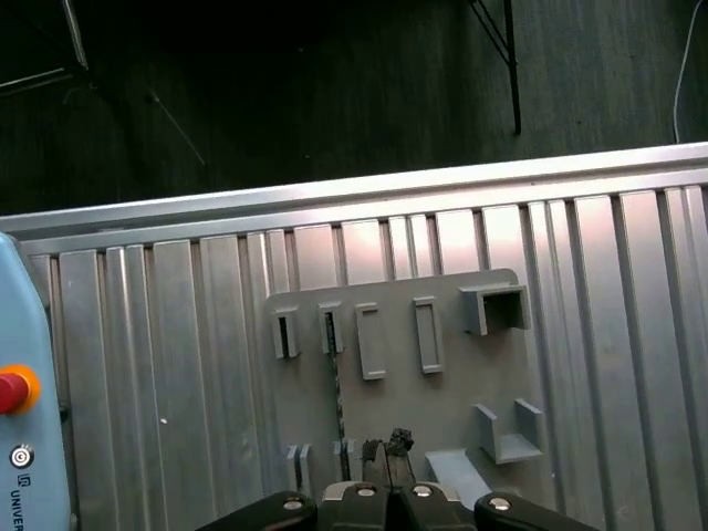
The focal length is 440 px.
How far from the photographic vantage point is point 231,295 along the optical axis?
0.363 meters

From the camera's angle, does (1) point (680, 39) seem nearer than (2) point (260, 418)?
No

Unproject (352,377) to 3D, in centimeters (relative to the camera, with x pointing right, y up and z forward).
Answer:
(0.0, -8.6, 35.5)

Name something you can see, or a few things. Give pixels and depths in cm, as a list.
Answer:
- narrow dark strip (337,382): 35.0 cm
- ribbed metal table (165,353): 36.0 cm

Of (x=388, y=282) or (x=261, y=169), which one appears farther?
(x=261, y=169)

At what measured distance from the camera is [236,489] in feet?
1.166

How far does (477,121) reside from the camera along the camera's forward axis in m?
1.221

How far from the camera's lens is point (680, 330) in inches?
14.46

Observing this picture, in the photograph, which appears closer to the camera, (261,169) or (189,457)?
(189,457)

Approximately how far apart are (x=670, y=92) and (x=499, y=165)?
125.8 centimetres

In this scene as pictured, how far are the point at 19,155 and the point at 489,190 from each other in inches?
52.40

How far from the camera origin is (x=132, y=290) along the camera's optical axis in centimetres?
36.2

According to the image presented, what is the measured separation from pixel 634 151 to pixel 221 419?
1.363 ft

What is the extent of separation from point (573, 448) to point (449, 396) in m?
0.115

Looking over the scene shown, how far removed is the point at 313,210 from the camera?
1.206 ft

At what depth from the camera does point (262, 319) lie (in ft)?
1.187

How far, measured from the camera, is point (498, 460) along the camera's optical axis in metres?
0.315

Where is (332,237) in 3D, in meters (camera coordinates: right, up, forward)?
(-0.017, 0.029, 0.371)
